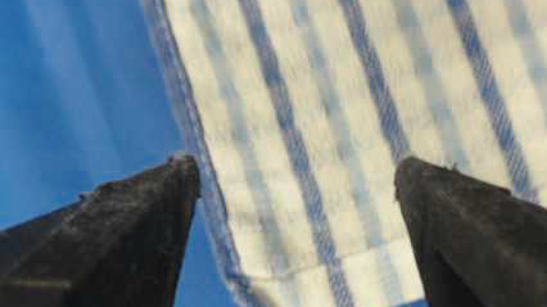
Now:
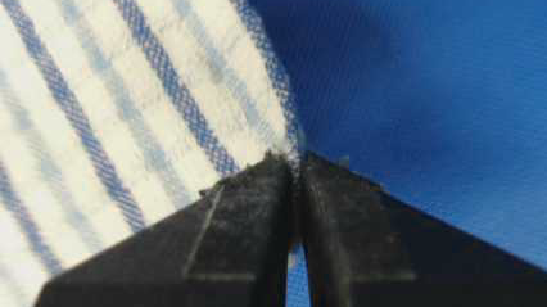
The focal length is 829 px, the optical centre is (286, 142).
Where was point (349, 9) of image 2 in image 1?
out of view
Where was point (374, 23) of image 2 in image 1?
out of view
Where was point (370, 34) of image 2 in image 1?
out of view
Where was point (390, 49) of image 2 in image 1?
out of view
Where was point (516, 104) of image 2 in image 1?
out of view
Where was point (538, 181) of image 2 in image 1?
out of view
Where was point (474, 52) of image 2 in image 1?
out of view
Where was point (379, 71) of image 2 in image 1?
out of view
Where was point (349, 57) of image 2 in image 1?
out of view
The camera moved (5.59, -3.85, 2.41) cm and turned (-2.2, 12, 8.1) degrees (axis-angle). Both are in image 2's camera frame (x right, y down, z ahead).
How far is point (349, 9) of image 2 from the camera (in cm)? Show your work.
Same point in image 1: out of view, so can't triangulate
Depth ≈ 19.8 cm
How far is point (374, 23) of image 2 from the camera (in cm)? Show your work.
Same point in image 1: out of view, so can't triangulate
Depth ≈ 19.8 cm
